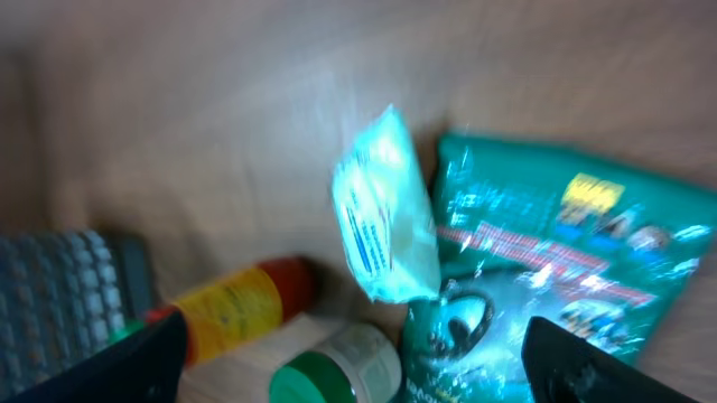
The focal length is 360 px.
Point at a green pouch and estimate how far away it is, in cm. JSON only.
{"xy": [576, 233], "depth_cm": 19.2}
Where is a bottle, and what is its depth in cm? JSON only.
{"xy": [240, 307], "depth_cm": 26.5}
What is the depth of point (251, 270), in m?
0.30
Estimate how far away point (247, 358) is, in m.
0.41
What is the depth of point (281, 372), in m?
0.25
